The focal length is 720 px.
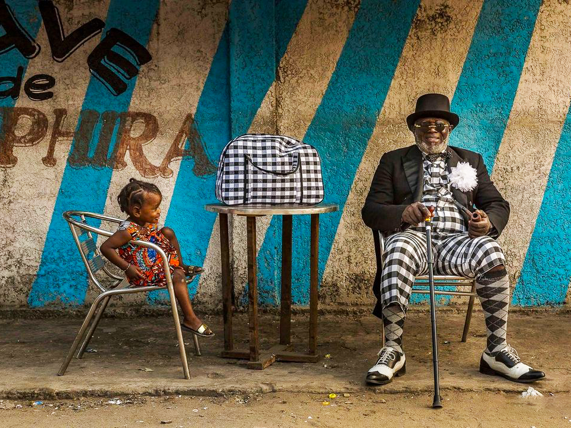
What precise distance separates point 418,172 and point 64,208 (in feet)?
8.86

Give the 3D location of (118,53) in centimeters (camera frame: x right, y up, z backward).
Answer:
(-125, 119, -534)

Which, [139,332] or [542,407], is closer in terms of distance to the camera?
[542,407]

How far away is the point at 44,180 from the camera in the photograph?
17.6ft

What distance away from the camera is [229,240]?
547cm

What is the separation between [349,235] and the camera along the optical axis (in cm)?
539

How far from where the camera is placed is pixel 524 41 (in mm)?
5287

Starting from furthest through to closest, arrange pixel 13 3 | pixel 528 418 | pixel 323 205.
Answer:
pixel 13 3 → pixel 323 205 → pixel 528 418

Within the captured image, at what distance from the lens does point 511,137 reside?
17.5 ft

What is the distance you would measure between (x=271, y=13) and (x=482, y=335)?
2.71m

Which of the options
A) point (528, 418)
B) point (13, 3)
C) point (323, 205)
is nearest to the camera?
point (528, 418)

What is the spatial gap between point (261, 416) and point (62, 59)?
3.26 metres

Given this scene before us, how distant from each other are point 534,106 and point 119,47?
122 inches

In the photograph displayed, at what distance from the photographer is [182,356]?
12.6ft

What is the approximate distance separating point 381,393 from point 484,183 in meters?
1.49

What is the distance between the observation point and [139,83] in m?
5.35

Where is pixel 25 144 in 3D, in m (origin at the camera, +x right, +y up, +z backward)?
(-1.95, 0.52, -5.36)

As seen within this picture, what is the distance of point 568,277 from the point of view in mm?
5415

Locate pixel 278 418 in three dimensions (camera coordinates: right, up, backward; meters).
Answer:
(-0.03, -0.96, -3.37)

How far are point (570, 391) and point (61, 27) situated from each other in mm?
4209

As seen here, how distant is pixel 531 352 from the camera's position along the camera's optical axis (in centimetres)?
437

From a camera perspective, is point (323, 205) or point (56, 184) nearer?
point (323, 205)

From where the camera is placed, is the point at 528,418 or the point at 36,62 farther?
the point at 36,62
